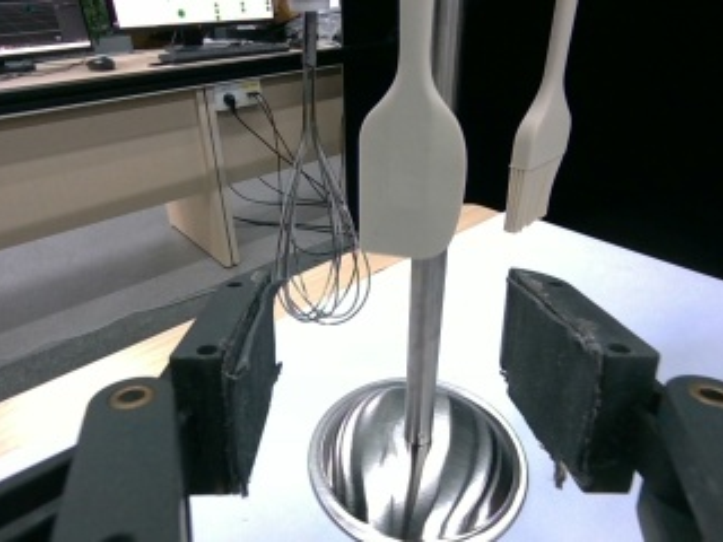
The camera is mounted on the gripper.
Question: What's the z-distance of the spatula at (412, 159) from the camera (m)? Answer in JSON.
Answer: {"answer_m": 0.179}

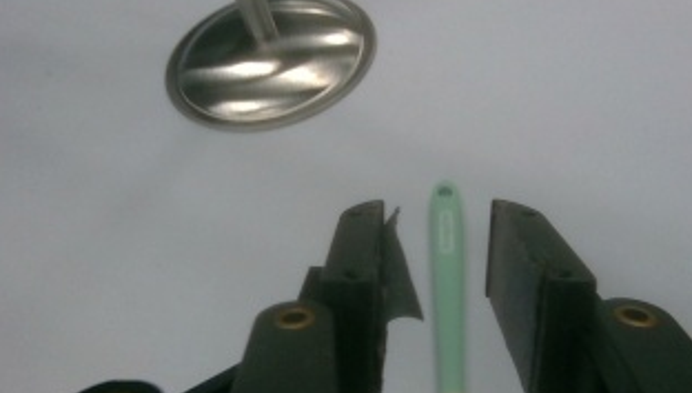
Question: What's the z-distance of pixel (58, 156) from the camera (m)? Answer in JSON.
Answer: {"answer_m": 0.329}

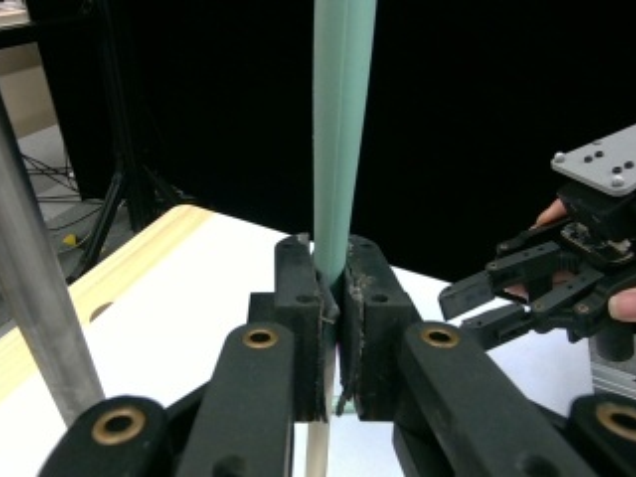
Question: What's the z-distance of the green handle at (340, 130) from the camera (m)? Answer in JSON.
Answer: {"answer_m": 0.072}

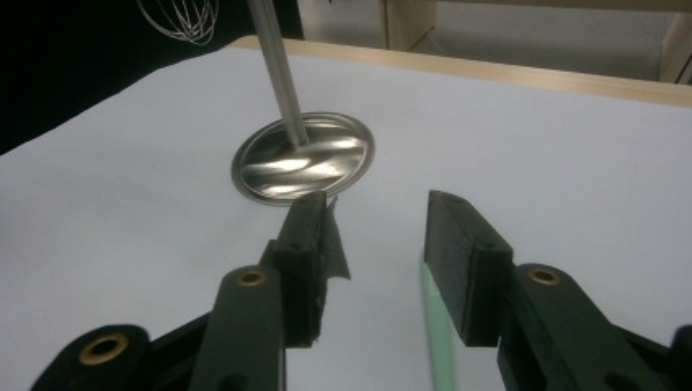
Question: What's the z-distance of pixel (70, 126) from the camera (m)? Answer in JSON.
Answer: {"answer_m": 0.483}

